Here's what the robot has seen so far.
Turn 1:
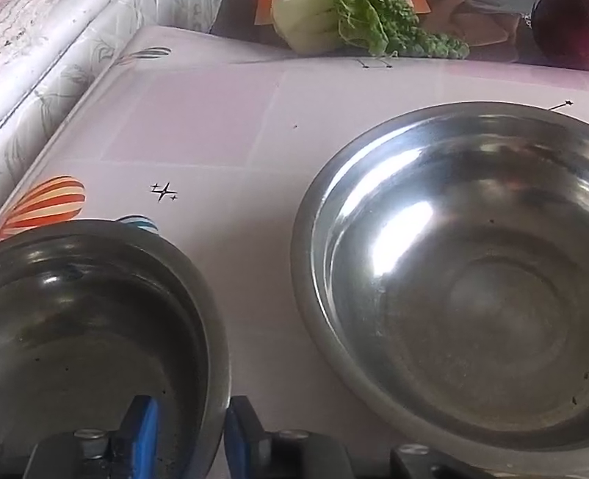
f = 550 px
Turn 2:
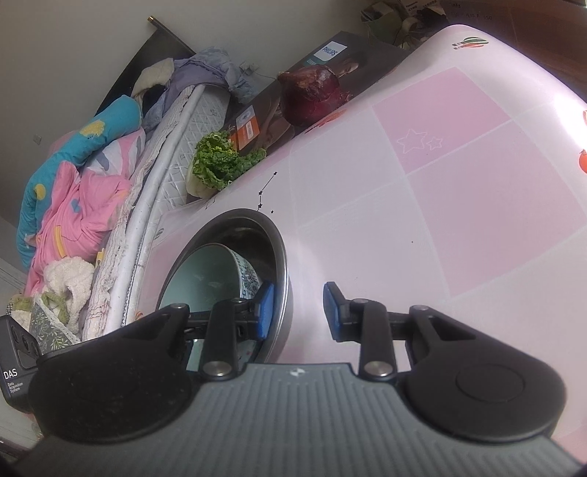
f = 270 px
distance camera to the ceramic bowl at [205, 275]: 19.5 cm
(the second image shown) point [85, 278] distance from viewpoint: 51.3 cm
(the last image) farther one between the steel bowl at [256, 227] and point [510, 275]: the steel bowl at [256, 227]
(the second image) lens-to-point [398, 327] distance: 8.5 cm
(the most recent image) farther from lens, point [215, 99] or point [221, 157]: point [215, 99]
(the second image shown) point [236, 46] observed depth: 131.9 cm
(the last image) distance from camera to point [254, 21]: 121.5 cm
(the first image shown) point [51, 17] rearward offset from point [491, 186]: 24.3 cm
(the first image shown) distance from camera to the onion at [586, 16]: 36.7 cm
